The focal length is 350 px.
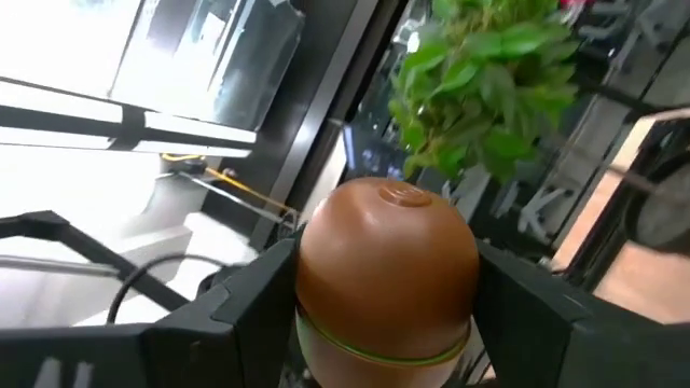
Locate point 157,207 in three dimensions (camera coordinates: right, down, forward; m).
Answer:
(-1.355, 0.082, 2.431)

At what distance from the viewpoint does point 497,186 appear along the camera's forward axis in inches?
43.56

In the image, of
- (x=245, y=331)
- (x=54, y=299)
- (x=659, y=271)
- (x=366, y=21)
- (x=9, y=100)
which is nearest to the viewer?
(x=245, y=331)

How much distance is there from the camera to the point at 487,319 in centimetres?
8.5

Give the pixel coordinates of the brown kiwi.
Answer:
[385,268]

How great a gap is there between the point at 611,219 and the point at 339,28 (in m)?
2.875

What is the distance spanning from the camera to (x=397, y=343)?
80 millimetres

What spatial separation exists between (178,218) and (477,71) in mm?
2810

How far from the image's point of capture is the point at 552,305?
0.208ft

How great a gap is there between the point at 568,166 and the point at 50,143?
3.416m

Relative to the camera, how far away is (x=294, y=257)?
9.3cm

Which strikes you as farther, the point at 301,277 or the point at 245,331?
the point at 301,277

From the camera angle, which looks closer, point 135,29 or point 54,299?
point 135,29

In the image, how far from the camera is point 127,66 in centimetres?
158.0

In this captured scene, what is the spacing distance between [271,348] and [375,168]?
1293 mm

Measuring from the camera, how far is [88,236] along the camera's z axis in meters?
0.718

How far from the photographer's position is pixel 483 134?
334 millimetres

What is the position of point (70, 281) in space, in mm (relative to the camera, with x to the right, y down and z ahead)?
(-2101, 643, 2582)
